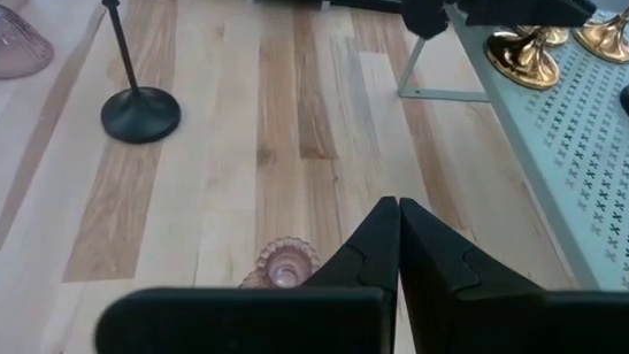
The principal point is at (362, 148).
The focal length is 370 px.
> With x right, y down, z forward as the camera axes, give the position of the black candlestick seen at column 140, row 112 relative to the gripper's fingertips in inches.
(-8.7, -2.1, 9.5)
